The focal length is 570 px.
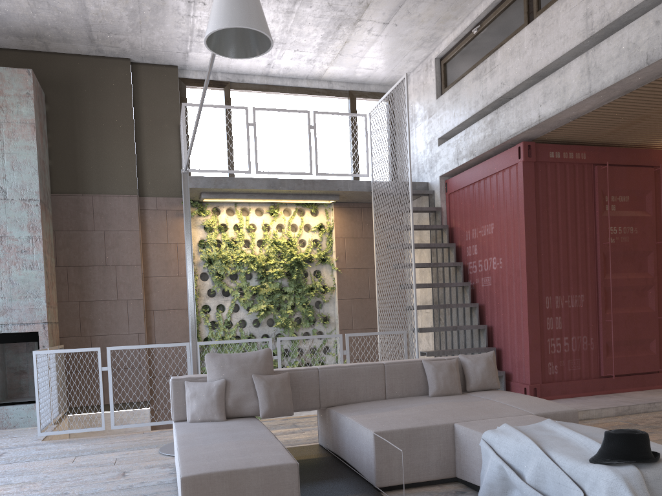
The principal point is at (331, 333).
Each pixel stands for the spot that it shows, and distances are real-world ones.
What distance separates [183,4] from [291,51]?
1.84 meters

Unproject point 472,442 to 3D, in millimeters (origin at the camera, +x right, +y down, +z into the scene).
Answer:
(951, 737, 3815)

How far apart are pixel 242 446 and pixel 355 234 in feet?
20.7

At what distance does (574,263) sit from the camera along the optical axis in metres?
6.97

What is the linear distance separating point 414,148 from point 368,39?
1852 millimetres

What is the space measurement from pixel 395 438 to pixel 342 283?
5601 mm

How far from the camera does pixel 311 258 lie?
9288 mm

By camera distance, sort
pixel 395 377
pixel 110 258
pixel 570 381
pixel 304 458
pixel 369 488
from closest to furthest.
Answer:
pixel 369 488
pixel 304 458
pixel 395 377
pixel 570 381
pixel 110 258

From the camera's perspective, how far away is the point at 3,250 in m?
7.11

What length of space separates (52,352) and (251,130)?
15.7ft

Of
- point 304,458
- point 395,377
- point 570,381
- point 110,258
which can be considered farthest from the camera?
point 110,258

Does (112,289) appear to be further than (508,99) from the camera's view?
Yes

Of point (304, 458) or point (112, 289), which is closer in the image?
point (304, 458)

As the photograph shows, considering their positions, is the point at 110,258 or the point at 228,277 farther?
the point at 228,277

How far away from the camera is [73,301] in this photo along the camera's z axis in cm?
808

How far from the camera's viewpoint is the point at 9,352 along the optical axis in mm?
7267

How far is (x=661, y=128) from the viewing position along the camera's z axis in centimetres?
660

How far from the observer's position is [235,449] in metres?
3.50

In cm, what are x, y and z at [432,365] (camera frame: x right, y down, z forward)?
(93, 30, 516)

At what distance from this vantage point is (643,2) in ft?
16.0

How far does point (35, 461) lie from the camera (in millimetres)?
5344

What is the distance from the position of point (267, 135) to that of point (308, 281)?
2.42 metres

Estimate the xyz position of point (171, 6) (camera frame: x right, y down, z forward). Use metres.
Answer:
(-1.95, -4.01, 6.95)
